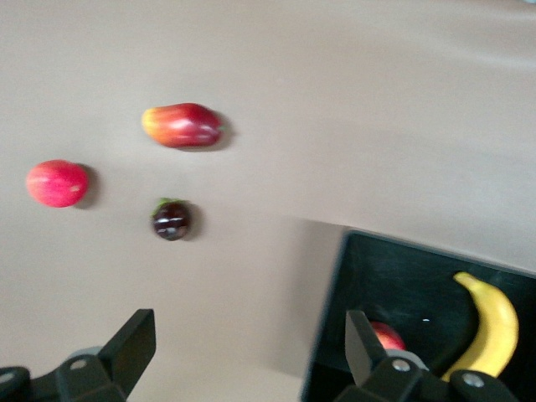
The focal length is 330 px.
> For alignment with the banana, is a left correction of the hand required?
no
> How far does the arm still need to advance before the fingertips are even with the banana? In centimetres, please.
roughly 25.5 cm
